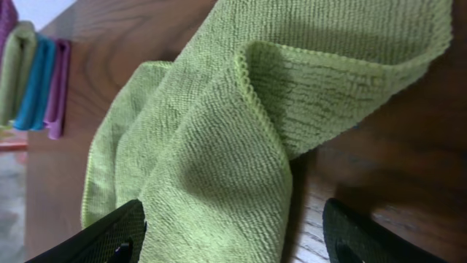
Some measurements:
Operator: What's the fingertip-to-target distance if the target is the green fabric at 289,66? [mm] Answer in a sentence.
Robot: Measured from the fingertips, the green fabric at 289,66 is 62 mm away.
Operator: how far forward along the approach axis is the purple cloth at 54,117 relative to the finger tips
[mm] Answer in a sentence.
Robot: Measured along the approach axis, the fingertips are short of the purple cloth at 54,117 by 277 mm.
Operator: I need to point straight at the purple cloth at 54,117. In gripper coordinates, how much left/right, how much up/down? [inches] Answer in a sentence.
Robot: Aligning the claw with the purple cloth at 54,117 in the tool frame takes 11.2 in to the left and 2.6 in down.
